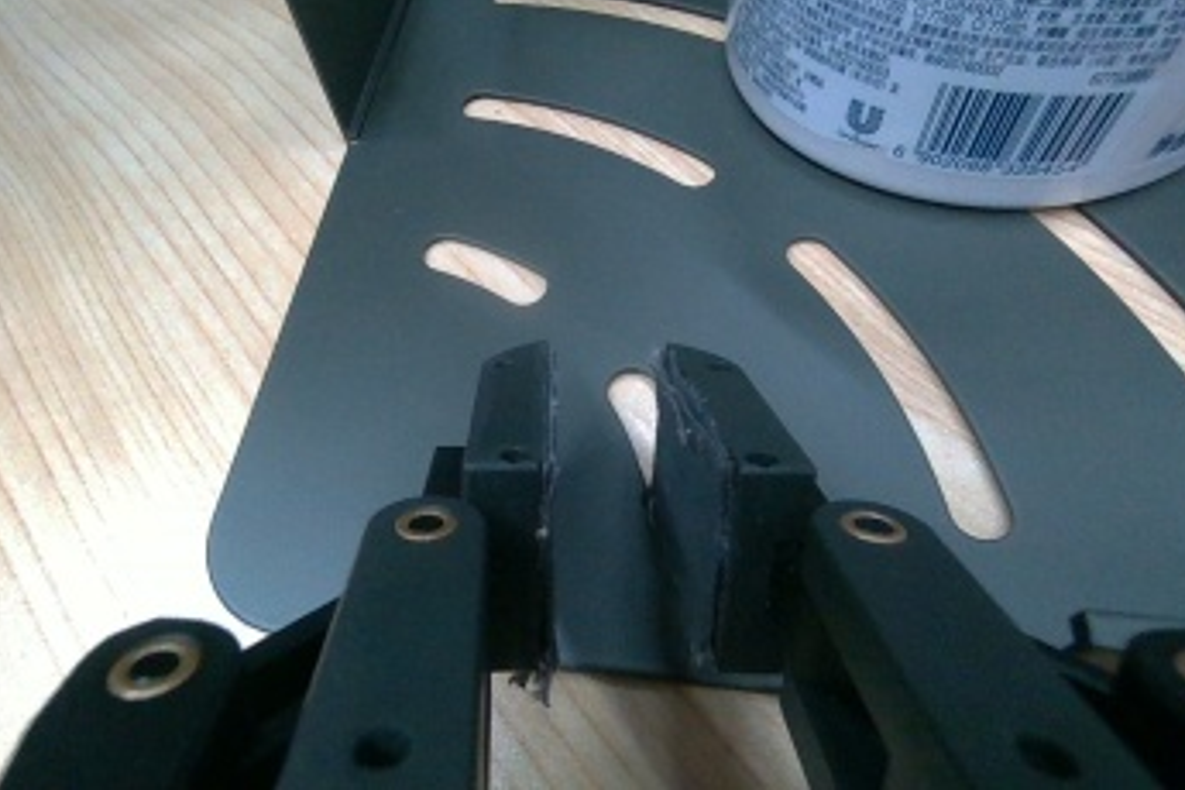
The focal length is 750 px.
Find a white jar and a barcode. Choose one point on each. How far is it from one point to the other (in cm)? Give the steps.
White jar: at (1011, 87), depth ≈ 10.5 cm
Barcode: at (1014, 132), depth ≈ 11.1 cm
Difference in the image plane ≈ 0.6 cm
Depth difference = 11.1 − 10.5 = 0.6 cm
Straight-line distance = √(difference in the image plane² + depth difference²) = √(0.6² + 0.6²) = 0.8 cm
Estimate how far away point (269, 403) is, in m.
0.125
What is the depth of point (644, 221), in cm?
13.6
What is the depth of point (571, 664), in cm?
9.8
